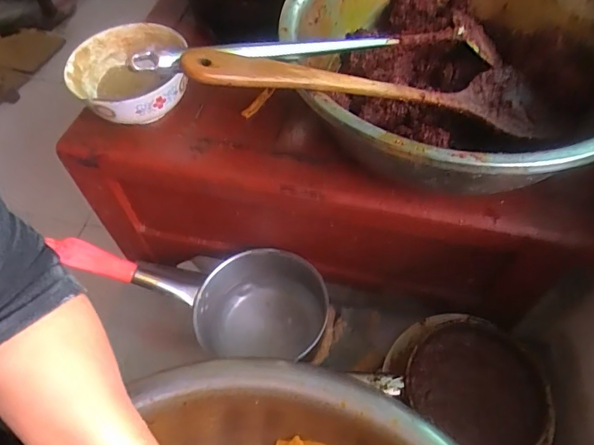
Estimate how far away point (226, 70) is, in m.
0.416
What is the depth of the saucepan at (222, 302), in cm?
60.8
